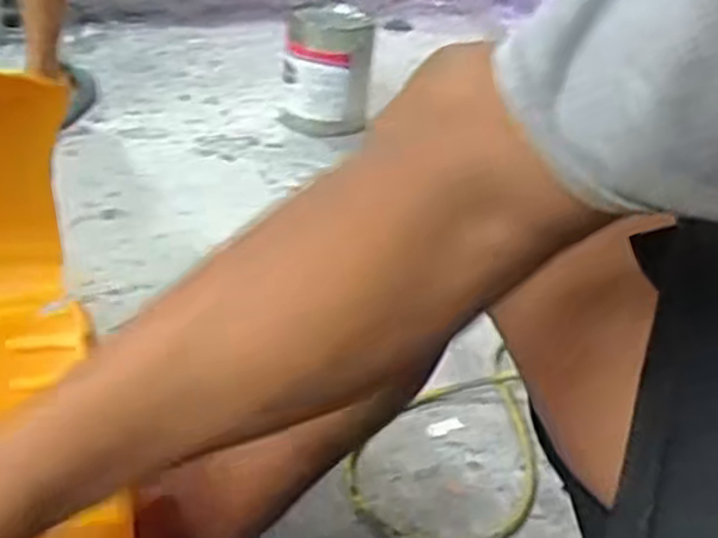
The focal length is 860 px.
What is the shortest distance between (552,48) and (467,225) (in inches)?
2.76

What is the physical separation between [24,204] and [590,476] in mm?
405

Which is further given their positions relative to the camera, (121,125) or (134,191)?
(121,125)

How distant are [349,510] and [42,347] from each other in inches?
12.32

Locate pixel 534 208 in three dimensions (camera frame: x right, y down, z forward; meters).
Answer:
(0.064, -0.022, 0.317)

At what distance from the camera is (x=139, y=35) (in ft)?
6.392

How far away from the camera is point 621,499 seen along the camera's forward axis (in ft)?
1.439

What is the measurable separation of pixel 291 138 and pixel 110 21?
2.460 ft

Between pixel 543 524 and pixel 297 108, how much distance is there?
3.157 ft

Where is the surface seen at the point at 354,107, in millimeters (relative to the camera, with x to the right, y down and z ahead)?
(-9, -299, 1591)

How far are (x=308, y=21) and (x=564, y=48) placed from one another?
125.9cm

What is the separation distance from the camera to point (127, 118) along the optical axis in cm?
152.1

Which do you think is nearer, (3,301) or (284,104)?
(3,301)

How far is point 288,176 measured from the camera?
1.398 metres

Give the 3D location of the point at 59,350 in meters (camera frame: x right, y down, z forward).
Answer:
(-0.236, 0.064, 0.665)

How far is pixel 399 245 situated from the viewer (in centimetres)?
31.4

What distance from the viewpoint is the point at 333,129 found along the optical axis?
1526 mm

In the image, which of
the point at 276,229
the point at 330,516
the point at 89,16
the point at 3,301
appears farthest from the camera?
the point at 89,16

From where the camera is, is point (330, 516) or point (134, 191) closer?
point (330, 516)

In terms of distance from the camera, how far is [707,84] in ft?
0.849

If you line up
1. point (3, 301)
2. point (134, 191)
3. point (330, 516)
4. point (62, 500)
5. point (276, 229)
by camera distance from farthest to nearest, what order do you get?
point (134, 191), point (330, 516), point (3, 301), point (276, 229), point (62, 500)

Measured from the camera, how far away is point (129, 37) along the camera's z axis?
6.320 feet

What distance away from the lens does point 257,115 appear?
157.4 centimetres
